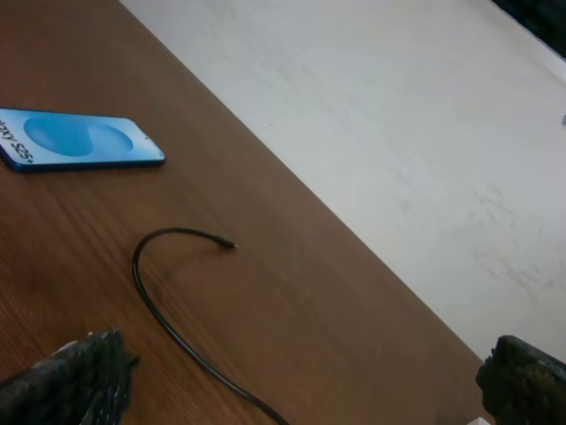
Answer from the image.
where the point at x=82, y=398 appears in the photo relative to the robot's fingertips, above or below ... below
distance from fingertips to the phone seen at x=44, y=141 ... 13.8 in
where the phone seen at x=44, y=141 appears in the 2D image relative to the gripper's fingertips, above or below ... above
